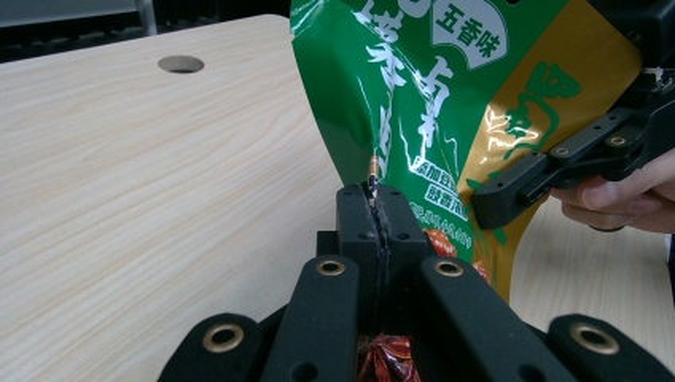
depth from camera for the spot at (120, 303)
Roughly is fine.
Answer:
0.19 m
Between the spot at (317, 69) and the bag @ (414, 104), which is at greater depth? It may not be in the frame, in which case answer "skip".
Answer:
The bag @ (414, 104)
